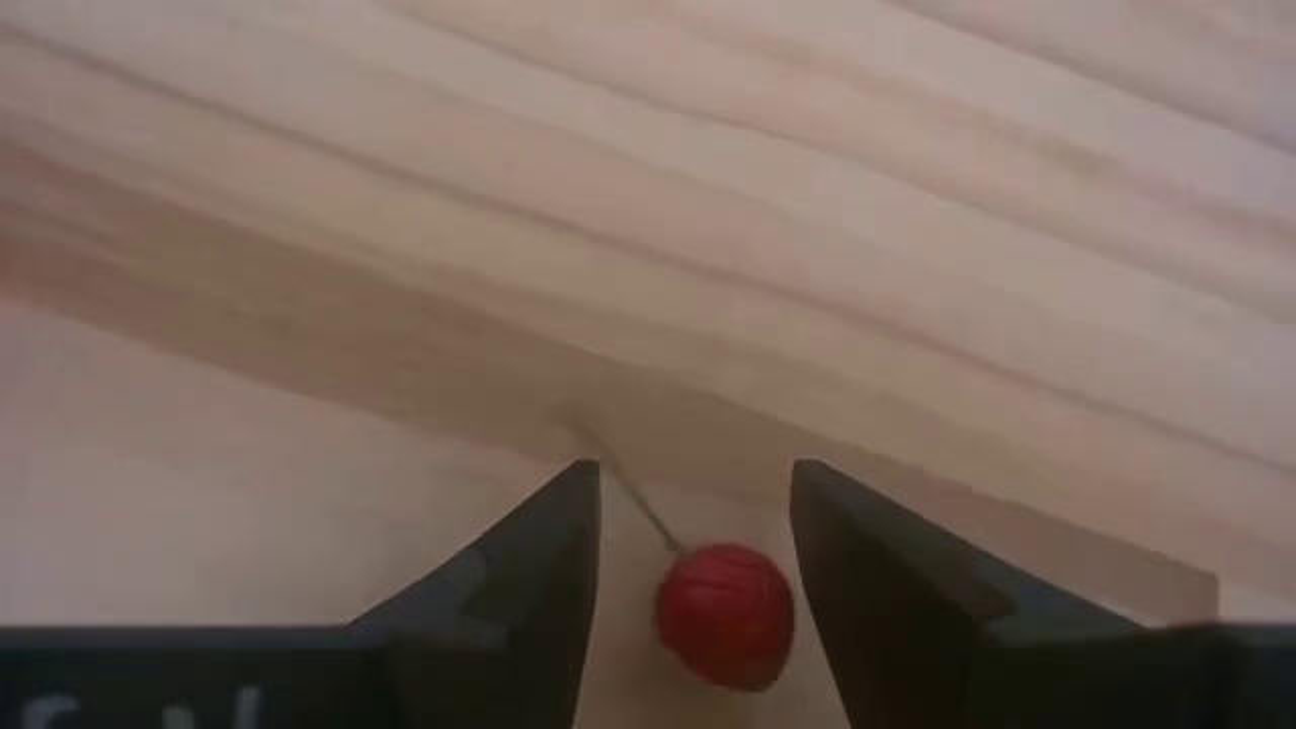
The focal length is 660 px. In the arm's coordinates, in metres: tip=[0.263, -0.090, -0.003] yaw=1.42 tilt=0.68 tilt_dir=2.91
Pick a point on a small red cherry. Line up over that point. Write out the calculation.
Small red cherry: at (723, 612)
Where the gripper would land: (693, 490)
Offset right in the image ≈ 0.002 m
Offset up in the image ≈ -0.021 m
Image right, in the arm's axes = (cos(yaw), sin(yaw)) = (cos(1.42), sin(1.42)) = (0.150, 0.989)
Image up, in the arm's axes = (-sin(yaw), cos(yaw)) = (-0.989, 0.150)
Move = offset right × image right + offset up × image up = 0.002 × (0.150, 0.989) + (-0.021) × (-0.989, 0.150) = (0.021, -0.001) m
Target = tip + move = (0.263, -0.090) + (0.021, -0.001) = (0.284, -0.091) m
Distance to move = √(0.021² + (-0.001)²) = 0.021 m
Lined up before moving (within 0.02 m)? 0.021 ≥ 0.02, so no
